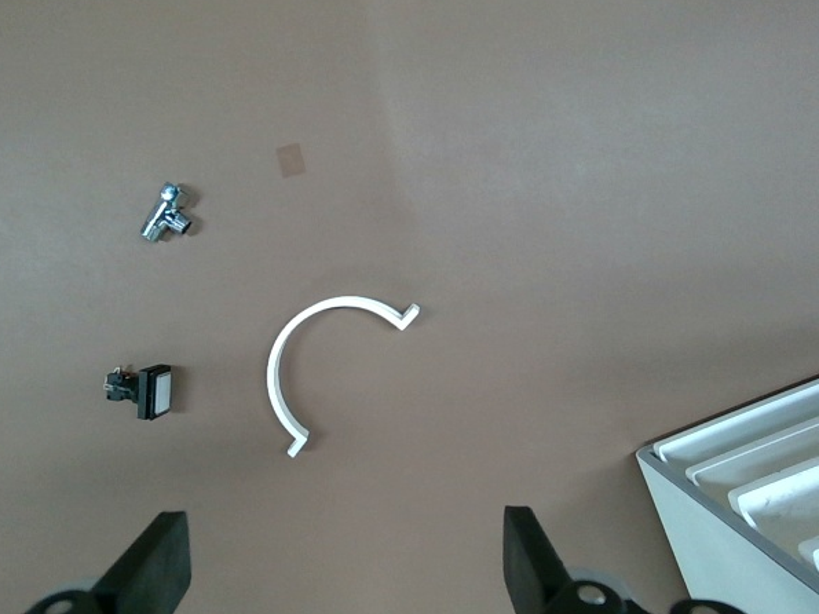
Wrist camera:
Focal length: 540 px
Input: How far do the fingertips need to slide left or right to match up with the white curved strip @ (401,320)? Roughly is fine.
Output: 3 centimeters right to line up with the white curved strip @ (401,320).
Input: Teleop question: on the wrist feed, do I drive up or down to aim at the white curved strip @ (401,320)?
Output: Up, in its own frame.
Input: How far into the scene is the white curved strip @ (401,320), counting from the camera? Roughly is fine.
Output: Roughly 54 centimeters.
